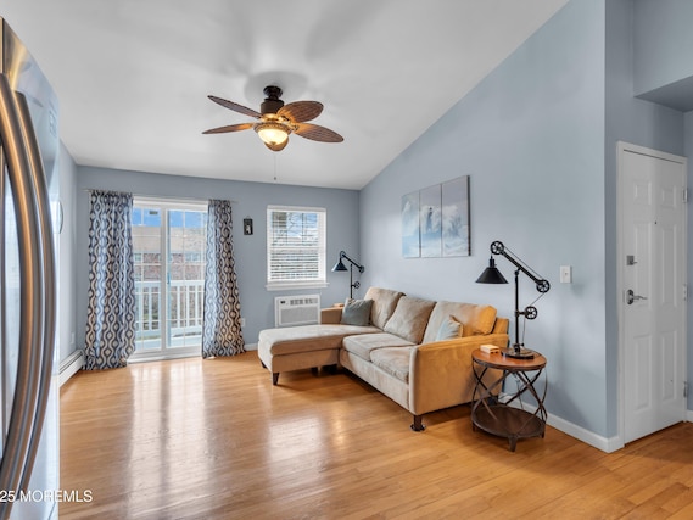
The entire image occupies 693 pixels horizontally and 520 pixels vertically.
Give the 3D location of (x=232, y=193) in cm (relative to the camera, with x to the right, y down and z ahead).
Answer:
(-158, -93, 514)

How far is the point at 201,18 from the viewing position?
2432 mm

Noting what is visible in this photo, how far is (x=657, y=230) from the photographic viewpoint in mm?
2596

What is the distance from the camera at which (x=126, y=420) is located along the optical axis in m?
3.01

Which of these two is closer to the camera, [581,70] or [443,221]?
[581,70]

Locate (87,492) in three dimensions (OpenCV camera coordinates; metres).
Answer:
(-1.44, 1.30, 2.10)

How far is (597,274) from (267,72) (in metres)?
2.89

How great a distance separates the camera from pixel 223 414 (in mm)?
3080

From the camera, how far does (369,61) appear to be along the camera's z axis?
297cm

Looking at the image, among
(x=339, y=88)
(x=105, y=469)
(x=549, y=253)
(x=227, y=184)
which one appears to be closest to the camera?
(x=105, y=469)

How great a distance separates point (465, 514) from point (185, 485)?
1561 mm

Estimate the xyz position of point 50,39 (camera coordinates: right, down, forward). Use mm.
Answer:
(-1936, -1446, 2473)

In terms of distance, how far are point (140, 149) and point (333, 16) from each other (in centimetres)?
274

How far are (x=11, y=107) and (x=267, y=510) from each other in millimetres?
2007

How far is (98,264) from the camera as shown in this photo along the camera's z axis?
444 cm

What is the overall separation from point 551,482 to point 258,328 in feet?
13.3

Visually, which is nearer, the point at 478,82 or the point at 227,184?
the point at 478,82

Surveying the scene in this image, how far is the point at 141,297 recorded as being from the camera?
481 cm

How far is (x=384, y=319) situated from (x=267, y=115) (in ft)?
8.60

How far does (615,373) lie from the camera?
241 centimetres

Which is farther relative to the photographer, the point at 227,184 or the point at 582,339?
the point at 227,184

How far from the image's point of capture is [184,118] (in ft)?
11.7

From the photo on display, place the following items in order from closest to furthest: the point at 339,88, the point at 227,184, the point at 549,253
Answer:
the point at 549,253 < the point at 339,88 < the point at 227,184
